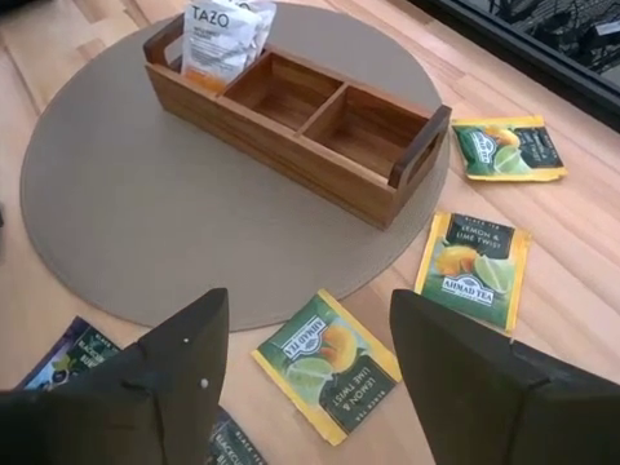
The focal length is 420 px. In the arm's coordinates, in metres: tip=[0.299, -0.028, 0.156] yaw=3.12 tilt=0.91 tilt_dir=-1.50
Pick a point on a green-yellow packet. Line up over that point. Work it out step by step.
Green-yellow packet: pixel (327, 362)
Where the gripper would land: (326, 409)
Gap right in the picture ≈ 0.002 m
Gap up in the picture ≈ 0.028 m
Picture right, in the arm's axes = (cos(yaw), sin(yaw)) = (cos(3.12), sin(3.12)) = (-1.000, 0.022)
Picture up, in the arm's axes = (-sin(yaw), cos(yaw)) = (-0.022, -1.000)
Move = gap right · picture right + gap up · picture up = 0.002 · (-1.000, 0.022) + 0.028 · (-0.022, -1.000) = (-0.003, -0.028) m
New position = tip + move = (0.299, -0.028) + (-0.003, -0.028) = (0.296, -0.056) m
Distance to move = √((-0.003)² + (-0.028)²) = 0.028 m
Already lined up (within 0.02 m)? 0.028 ≥ 0.02, so no
